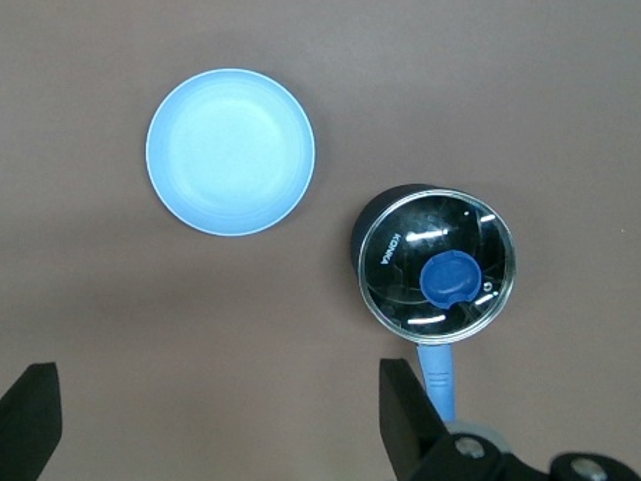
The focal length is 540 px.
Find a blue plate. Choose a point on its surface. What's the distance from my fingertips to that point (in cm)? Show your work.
Where the fingertips would meet: pixel (220, 370), depth ≈ 16.4 cm
Blue plate: pixel (229, 139), depth ≈ 65.6 cm
Forward = object depth - fingertip depth = 65.6 - 16.4 = 49.2 cm
Right of the fingertips ≈ -2.1 cm
Down from the fingertips ≈ -10.0 cm
Distance = √(forward² + right² + down²) = √(49.2² + (-2.1)² + (-10.0)²) = 50.2 cm
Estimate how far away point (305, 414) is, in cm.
69.5
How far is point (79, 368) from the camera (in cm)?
69.6
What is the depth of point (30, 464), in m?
0.130
